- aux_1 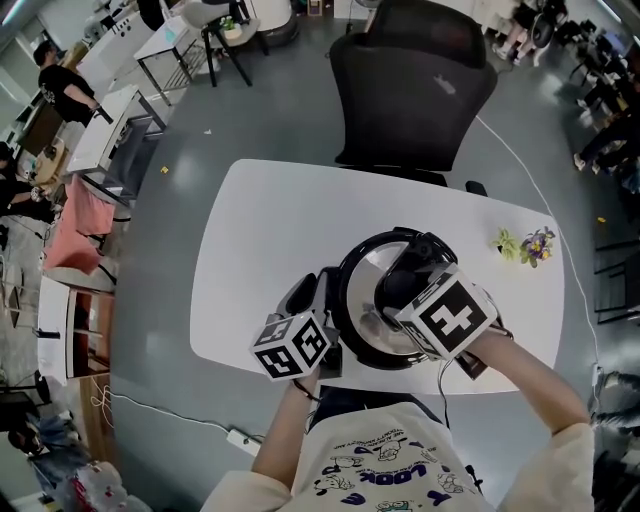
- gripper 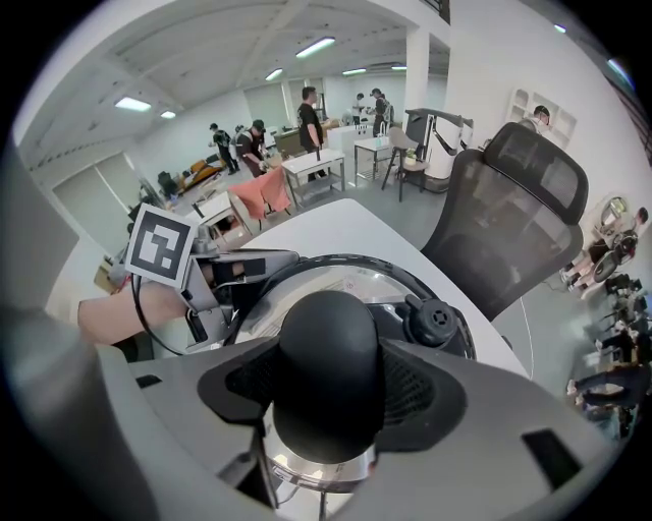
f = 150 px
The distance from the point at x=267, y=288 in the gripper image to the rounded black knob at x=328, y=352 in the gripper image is 0.128 m.
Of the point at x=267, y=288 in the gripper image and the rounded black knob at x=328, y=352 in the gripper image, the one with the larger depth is the point at x=267, y=288 in the gripper image.
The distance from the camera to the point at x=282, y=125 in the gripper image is 3.759 m.
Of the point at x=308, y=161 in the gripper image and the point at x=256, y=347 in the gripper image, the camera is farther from the point at x=308, y=161 in the gripper image.
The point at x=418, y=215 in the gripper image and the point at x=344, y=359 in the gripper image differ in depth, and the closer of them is the point at x=344, y=359 in the gripper image.
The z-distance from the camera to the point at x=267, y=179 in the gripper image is 1.529 m.
